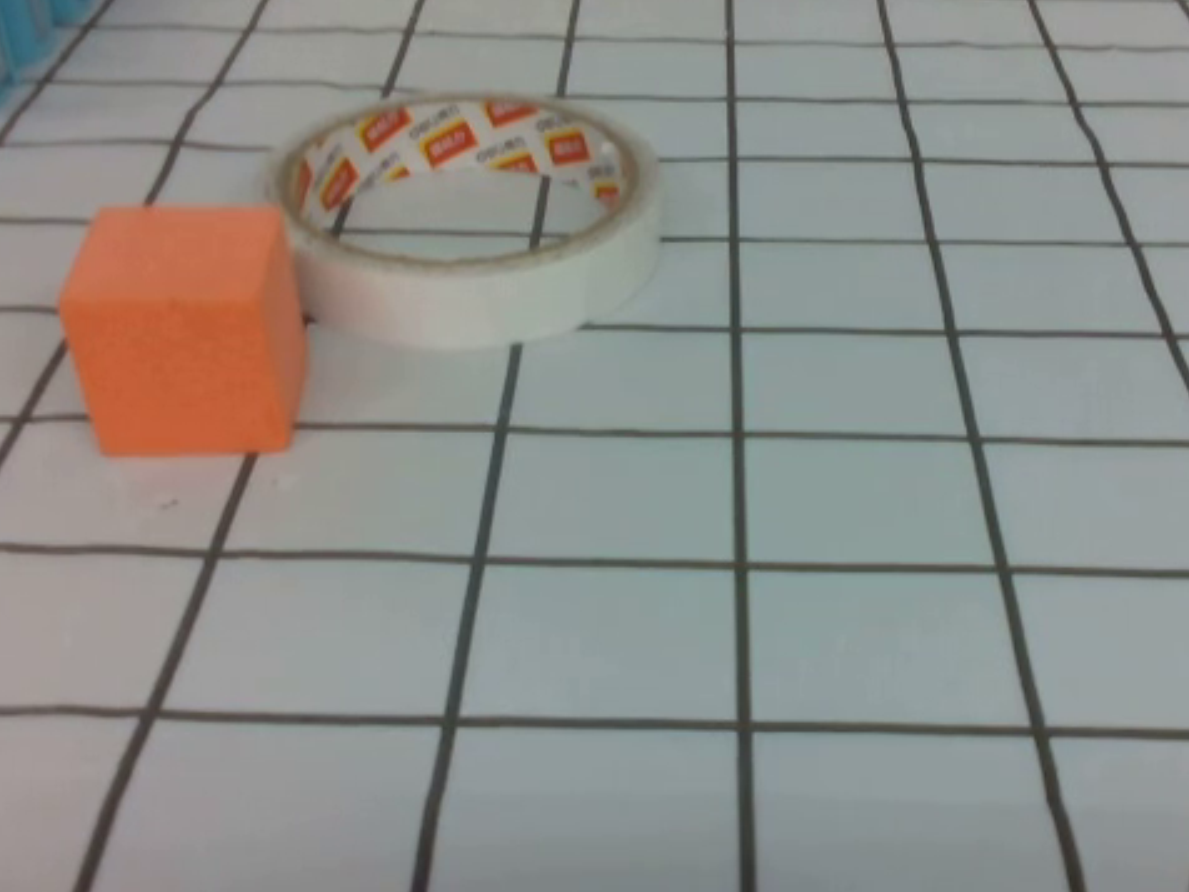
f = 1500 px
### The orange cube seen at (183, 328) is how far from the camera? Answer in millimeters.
Close to 266 millimeters.

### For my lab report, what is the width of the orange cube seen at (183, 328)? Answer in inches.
Looks like 1.8 inches.

